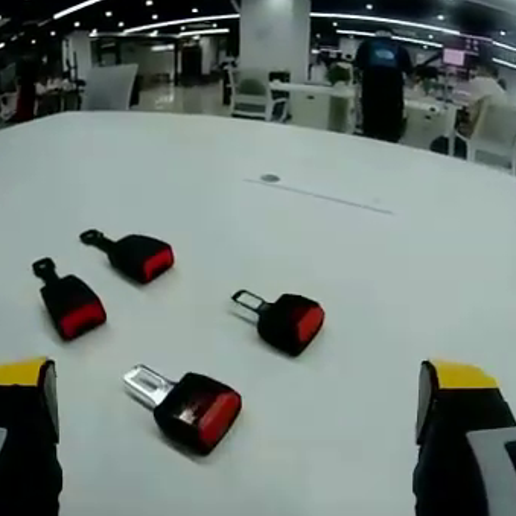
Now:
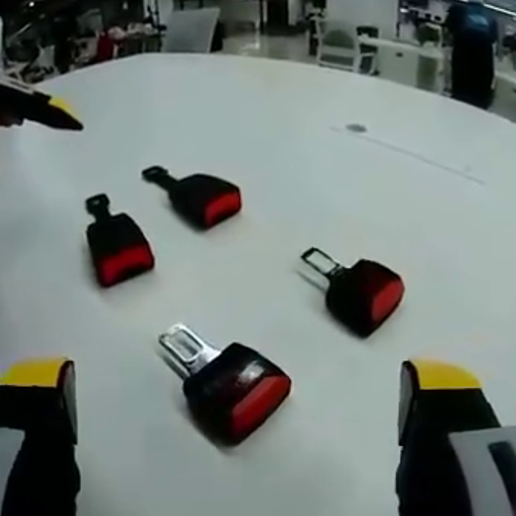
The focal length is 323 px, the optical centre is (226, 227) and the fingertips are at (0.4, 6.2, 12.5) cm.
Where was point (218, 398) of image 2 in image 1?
[184, 419]
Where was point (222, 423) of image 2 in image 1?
[190, 438]
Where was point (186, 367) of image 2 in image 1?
[151, 399]
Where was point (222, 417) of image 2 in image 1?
[190, 433]
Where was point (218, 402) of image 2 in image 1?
[184, 422]
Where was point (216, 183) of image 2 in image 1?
[150, 242]
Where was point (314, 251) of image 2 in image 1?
[242, 293]
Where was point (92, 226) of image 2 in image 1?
[43, 288]
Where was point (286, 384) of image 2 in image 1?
[238, 400]
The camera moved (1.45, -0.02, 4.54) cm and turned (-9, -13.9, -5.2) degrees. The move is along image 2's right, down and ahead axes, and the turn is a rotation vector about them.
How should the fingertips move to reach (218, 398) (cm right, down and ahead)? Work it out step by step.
Same point in image 1: (184, 419)
Lens distortion: too large to triangulate
Estimated depth: about 15.9 cm
Right of the camera: about -0.4 cm
Down from the camera: about 9.4 cm
Offset = (right, down, depth) - fingertips = (-0.4, 9.4, 15.9) - (0.4, 6.2, 12.5) = (-0.8, 3.2, 3.4) cm
Would the fingertips close on that exact spot? no
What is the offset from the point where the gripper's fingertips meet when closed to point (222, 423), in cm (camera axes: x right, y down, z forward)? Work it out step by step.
Same point in image 1: (190, 438)
Lens distortion: too large to triangulate
Estimated depth: about 15.2 cm
Right of the camera: about -0.2 cm
Down from the camera: about 10.7 cm
Offset = (right, down, depth) - fingertips = (-0.2, 10.7, 15.2) - (0.4, 6.2, 12.5) = (-0.6, 4.5, 2.7) cm
Would the fingertips close on that exact spot? no
